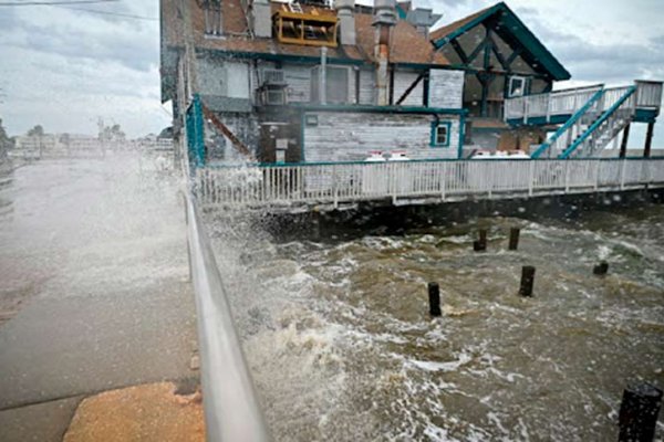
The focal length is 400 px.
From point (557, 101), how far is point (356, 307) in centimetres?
2040

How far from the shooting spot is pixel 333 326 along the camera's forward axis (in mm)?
7172

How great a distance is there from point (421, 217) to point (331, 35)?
1177 cm

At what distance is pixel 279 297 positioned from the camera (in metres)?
8.39

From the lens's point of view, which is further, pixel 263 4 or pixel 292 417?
pixel 263 4

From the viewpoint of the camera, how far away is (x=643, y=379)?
5758 mm

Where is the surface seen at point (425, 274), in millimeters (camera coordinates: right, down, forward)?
(2398, 1376, 10344)

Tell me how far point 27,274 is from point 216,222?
5.42 metres

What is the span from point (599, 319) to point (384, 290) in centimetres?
417

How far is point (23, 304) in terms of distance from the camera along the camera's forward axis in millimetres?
5020

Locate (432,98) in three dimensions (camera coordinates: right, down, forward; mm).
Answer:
(5443, -6646, 21922)

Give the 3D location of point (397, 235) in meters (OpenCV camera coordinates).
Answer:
(2.33, 0.53, 14.27)

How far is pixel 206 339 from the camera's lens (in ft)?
4.35

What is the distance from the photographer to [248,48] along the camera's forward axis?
18500 millimetres

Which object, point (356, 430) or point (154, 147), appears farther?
point (154, 147)

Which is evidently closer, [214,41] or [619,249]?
[619,249]

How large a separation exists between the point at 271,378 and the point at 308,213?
7.87m

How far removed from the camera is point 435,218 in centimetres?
1521

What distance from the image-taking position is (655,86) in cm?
1984

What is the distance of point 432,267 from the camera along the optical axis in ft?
35.9

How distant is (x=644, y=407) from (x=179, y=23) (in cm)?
2035

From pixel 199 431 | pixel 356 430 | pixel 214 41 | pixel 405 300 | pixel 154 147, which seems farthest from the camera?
pixel 154 147

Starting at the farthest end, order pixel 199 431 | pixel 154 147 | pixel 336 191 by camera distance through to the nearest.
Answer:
pixel 154 147 → pixel 336 191 → pixel 199 431
